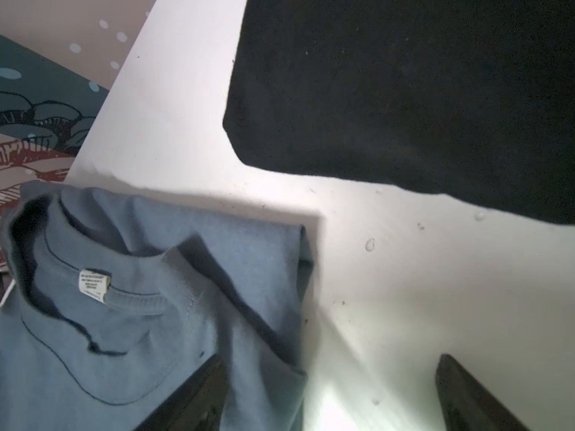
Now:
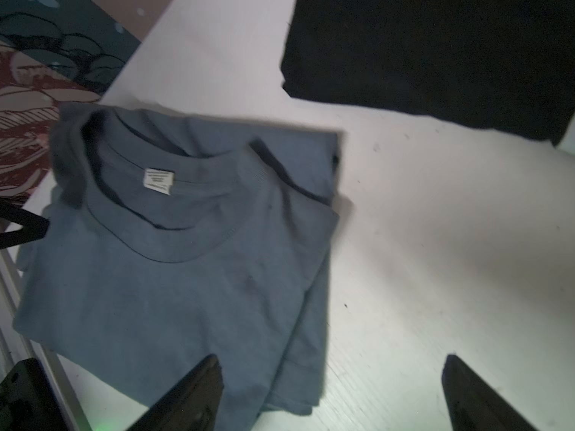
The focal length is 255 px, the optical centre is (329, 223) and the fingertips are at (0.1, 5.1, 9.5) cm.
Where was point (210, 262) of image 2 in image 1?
[138, 416]
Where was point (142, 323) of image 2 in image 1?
out of view
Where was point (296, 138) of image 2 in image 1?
[244, 233]
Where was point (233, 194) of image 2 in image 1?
[164, 319]
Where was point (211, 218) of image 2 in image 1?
[139, 352]
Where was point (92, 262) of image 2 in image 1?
[33, 383]
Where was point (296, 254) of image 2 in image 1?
out of view
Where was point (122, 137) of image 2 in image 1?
[59, 229]
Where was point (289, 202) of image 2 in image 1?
[230, 345]
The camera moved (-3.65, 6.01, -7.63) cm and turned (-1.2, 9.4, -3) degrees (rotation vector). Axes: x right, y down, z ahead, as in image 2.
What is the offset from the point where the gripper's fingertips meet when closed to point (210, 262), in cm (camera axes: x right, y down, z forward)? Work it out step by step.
Match in image 1: (138, 416)
Lens distortion: small
Without the rotation = (138, 416) rotated by (1.2, -9.4, 3) degrees = (55, 425)
Shift in y = 425 − 262 = 163 px
Pixels from centre = 425 − 223 = 202 px
Depth = (focal length × move down − pixels from centre × move ahead) ÷ shift = (255 × 6.01 − 202 × (-7.63)) ÷ 163 = (1532.55 − (-1541.26)) ÷ 163 = 3073.81 ÷ 163 = 18.9 cm
Right of the camera ≈ -8.8 cm
Down from the camera ≈ 2.7 cm
Offset = (right, down, depth) − fingertips = (-8.8, 2.7, 18.9) − (0.1, 5.1, 9.5) = (-8.9, -2.4, 9.4) cm
Would closing now pinch that exact spot? no
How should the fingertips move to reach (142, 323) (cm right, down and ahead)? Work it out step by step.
Match in image 1: out of view, so can't triangulate
Estimated depth ≈ 20.5 cm
Right of the camera ≈ -15.1 cm
Down from the camera ≈ 7.5 cm
Offset = (right, down, depth) − fingertips = (-15.1, 7.5, 20.5) − (0.1, 5.1, 9.5) = (-15.2, 2.4, 11.0) cm
Would closing now pinch that exact spot? no
